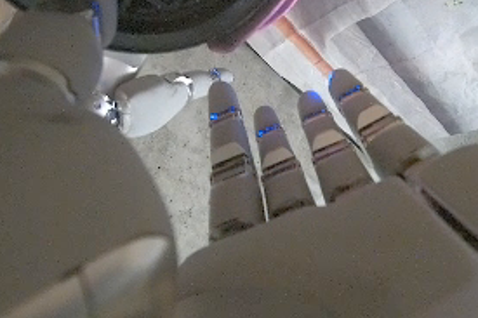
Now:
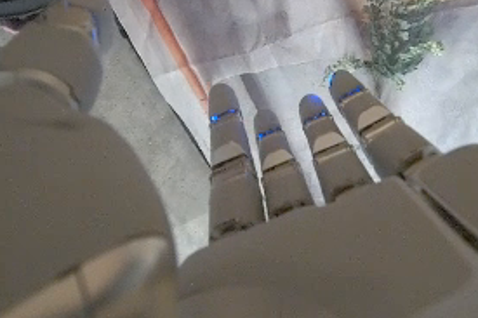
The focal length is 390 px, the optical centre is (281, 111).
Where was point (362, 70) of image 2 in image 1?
out of view
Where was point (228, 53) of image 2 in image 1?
[339, 2]
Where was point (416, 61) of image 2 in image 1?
out of view
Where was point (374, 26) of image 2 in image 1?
out of view
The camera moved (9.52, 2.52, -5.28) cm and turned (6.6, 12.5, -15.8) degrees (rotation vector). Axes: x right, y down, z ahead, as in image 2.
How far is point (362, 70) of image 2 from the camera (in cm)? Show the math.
Match in image 1: out of view, so can't triangulate
Depth by eye ≈ 75.7 cm
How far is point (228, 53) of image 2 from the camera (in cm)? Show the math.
Match in image 1: (339, 2)
Lens distortion: small, but non-square pixels can throw off triangulation
Depth by eye ≈ 83.8 cm
